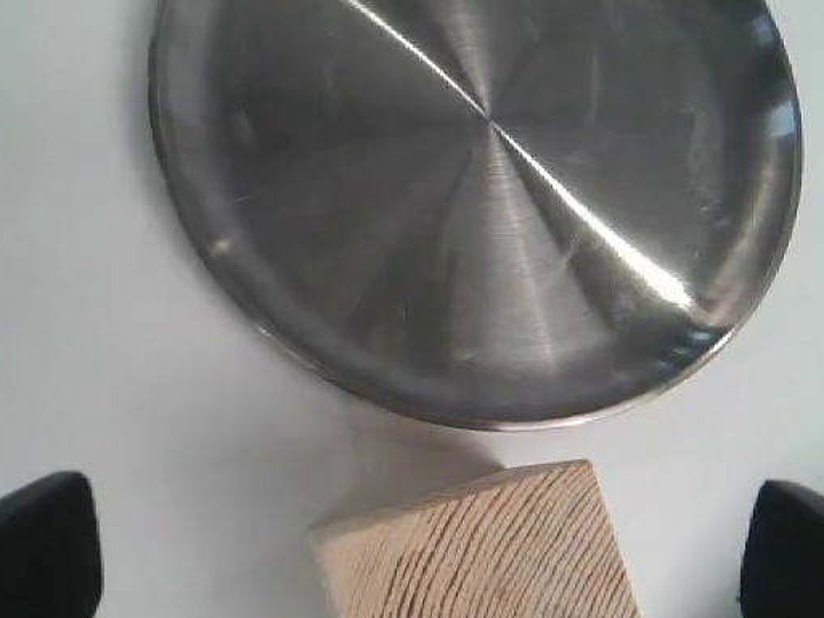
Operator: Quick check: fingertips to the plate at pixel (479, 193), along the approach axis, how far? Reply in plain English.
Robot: Measured along the approach axis, the fingertips are short of the plate at pixel (479, 193) by 22.1 cm.
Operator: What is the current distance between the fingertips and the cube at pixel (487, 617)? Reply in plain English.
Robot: From the fingertips, the distance to the cube at pixel (487, 617) comes to 9.8 cm.
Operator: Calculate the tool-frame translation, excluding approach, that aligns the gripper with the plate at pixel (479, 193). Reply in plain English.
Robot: In the gripper frame, pointing the fingers straight at the plate at pixel (479, 193) calls for a shift of 2.8 cm right and 2.3 cm up.
